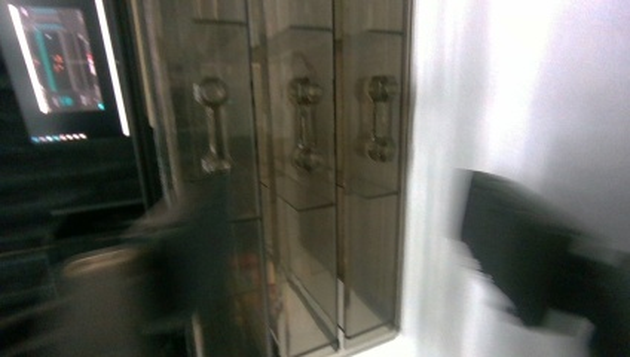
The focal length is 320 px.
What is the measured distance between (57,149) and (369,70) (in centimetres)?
150.8

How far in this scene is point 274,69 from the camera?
102mm

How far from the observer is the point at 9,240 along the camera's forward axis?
1243 millimetres

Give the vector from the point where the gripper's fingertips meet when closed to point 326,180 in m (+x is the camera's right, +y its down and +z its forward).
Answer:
(-0.005, -0.007, 0.014)

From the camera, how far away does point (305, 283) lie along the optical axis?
0.460ft

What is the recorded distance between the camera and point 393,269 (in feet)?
0.544

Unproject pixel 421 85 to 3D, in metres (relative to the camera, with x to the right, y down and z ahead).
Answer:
(0.046, -0.040, 0.140)

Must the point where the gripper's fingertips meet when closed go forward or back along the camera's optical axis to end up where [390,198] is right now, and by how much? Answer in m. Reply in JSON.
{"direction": "forward", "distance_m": 0.041}

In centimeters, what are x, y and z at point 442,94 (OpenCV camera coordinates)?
(5.2, -3.4, 13.1)

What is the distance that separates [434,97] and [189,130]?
9.8 cm

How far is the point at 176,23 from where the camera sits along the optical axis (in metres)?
0.089

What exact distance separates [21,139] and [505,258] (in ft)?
5.253

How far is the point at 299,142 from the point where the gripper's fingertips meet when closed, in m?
0.025

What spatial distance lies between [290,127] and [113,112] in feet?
4.497

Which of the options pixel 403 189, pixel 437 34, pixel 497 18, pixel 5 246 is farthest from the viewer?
pixel 5 246

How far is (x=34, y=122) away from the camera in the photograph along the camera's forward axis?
1.142 meters

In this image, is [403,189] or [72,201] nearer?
[403,189]

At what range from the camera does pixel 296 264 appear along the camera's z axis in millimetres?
134

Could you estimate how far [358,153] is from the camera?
0.141m

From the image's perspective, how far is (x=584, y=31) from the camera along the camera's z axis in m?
0.085

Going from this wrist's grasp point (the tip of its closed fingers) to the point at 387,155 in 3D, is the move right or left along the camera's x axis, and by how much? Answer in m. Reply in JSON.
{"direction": "right", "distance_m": 0.023}

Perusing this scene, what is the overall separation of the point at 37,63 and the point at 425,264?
136.9cm

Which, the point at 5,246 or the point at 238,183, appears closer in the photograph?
the point at 238,183

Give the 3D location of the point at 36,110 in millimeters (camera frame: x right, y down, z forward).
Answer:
(-985, -240, 1130)

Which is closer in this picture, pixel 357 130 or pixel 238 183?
pixel 238 183

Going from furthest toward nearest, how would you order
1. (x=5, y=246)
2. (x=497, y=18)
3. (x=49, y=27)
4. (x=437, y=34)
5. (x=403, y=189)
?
(x=5, y=246) > (x=49, y=27) > (x=403, y=189) > (x=437, y=34) > (x=497, y=18)

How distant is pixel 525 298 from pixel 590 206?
0.046 meters
